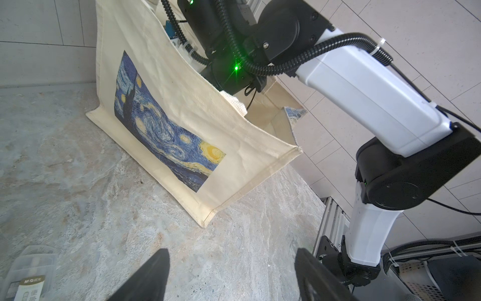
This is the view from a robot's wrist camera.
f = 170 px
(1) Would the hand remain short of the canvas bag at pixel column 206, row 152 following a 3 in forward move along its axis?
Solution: Yes
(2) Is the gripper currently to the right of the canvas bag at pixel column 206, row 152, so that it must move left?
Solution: Yes
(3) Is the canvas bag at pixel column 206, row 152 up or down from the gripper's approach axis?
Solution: Down
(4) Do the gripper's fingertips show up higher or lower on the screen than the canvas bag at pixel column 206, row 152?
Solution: Lower
